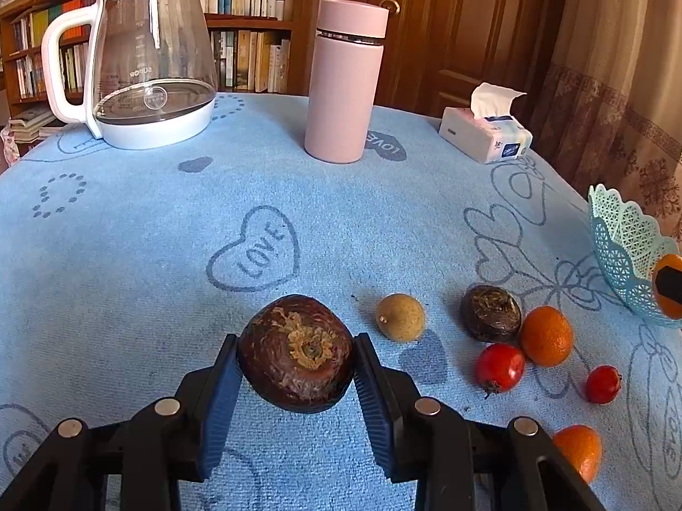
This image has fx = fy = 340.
Is it false that the white tissue pack sits right of the photo's centre?
no

Which is horizontally closer to the image's right edge, the dark round fruit at 295,348 or the white tissue pack?
the white tissue pack

Turn the image a quarter turn anticlockwise: which of the white tissue pack or the dark round fruit at 295,348 is then nearer the left-hand edge?
the white tissue pack

Suppose the robot is aiming for the red tomato at 499,368 but is positioned above the dark round fruit at 295,348 by mistake. To fix this, should it move left or right?
right

If rows were numbered upward starting from the bottom edge, which of the dark round fruit at 295,348 or the white tissue pack would be in a higher-numbered row?
the white tissue pack

